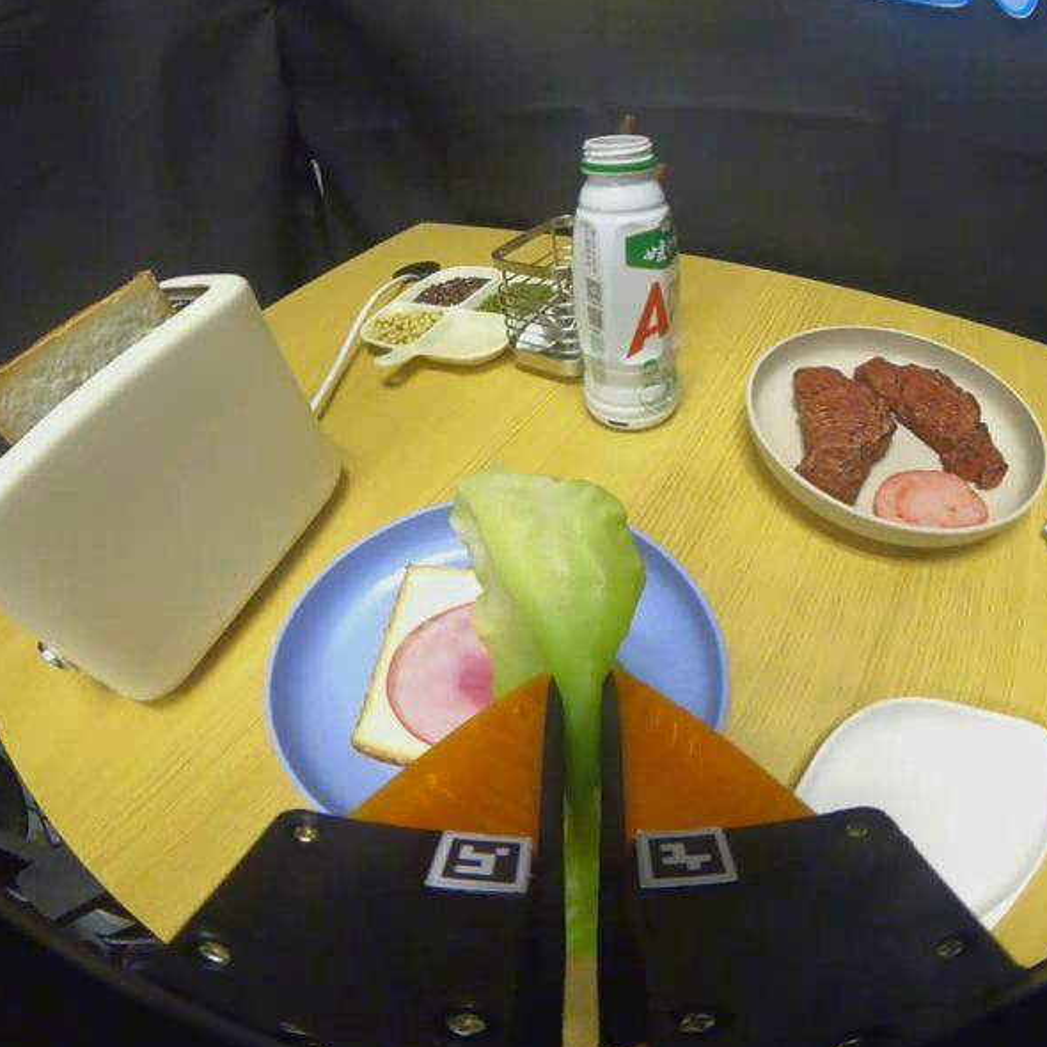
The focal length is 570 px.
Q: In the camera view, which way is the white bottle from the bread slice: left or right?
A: Right
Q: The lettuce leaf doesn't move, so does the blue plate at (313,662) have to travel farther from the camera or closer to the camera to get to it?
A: Closer
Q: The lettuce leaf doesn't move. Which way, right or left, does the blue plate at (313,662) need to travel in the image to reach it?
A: Right
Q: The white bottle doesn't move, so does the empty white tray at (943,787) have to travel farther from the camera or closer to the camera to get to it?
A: Farther
